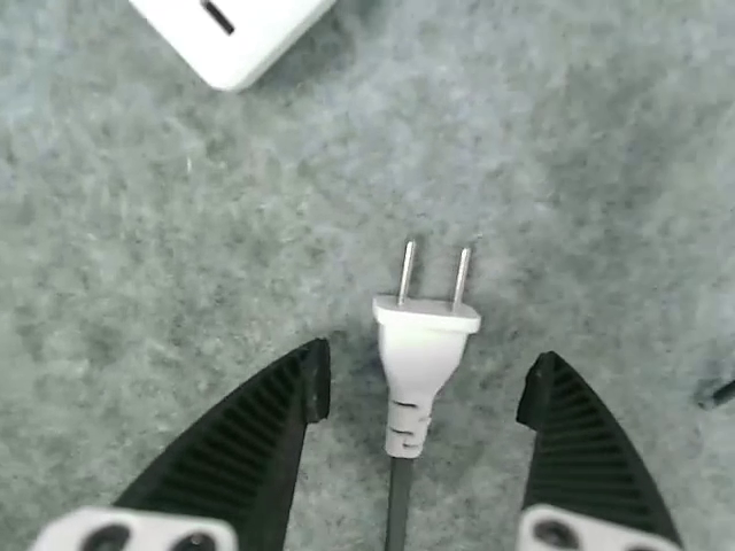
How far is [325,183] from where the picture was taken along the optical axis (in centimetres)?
11.8

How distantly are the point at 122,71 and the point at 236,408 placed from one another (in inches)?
2.83

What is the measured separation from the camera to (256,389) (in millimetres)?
106

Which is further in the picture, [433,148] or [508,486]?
[508,486]

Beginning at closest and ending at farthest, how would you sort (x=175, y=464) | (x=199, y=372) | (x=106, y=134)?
(x=175, y=464) < (x=106, y=134) < (x=199, y=372)

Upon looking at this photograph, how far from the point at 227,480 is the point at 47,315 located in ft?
0.22

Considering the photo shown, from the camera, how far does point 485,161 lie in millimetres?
121

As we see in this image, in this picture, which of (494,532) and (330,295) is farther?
(494,532)

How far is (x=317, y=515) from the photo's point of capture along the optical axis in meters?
0.15

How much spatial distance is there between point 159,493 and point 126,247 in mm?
60

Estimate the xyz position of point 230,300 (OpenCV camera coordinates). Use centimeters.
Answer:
(-3.6, 0.6, 12.5)

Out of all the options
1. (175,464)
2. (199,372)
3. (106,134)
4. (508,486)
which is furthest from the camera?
(508,486)

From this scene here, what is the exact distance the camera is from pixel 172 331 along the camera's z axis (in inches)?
4.95

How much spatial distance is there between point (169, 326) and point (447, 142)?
0.08 metres

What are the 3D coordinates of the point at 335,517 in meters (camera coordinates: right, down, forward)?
(-0.012, 0.070, 0.150)

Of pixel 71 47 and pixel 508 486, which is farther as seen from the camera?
pixel 508 486

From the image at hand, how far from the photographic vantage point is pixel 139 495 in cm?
7.9

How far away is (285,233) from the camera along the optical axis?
0.398 ft

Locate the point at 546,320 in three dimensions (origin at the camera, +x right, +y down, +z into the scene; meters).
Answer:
(0.045, 0.012, 0.138)

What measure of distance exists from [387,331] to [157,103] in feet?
0.23

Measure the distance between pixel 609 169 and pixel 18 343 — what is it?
0.15 metres

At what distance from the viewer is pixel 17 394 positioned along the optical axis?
0.13m

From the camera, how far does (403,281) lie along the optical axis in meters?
0.13
